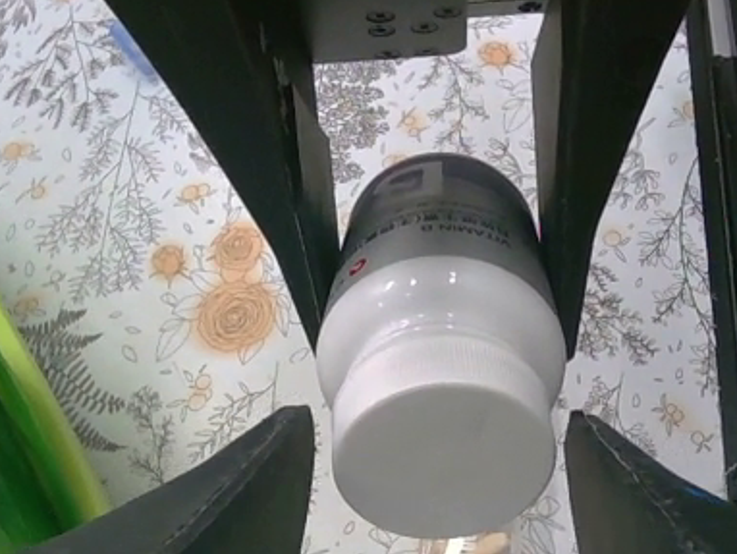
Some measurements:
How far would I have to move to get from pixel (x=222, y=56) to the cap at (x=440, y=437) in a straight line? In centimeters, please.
Around 7.3 cm
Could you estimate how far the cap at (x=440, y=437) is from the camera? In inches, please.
Around 4.9 in
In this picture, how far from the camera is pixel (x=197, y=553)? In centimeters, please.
Around 8.3 cm
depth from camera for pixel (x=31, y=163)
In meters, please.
Around 0.483 m
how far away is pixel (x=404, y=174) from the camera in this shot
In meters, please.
Around 0.179 m
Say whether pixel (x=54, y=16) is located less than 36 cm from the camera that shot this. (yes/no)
No
